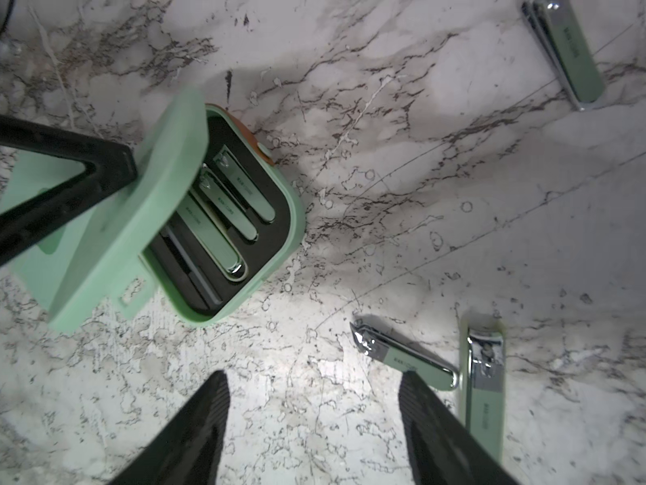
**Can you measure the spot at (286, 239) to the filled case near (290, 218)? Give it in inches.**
0.5

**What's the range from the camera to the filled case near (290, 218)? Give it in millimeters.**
159

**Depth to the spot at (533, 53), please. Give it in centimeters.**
13.9

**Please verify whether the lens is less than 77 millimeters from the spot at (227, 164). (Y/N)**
N

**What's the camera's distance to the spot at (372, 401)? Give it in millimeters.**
163

